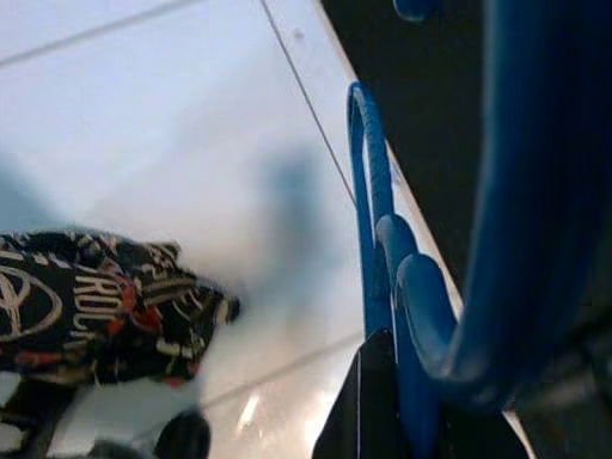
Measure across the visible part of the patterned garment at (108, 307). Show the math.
Physical span ≈ 19.9 cm
Edges: (108, 383), (109, 235)
Span in the image = √((109 − 108)² + (383 − 235)²) = 148 px
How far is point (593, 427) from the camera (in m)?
0.737
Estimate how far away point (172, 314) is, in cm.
60.3
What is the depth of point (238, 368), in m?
0.692
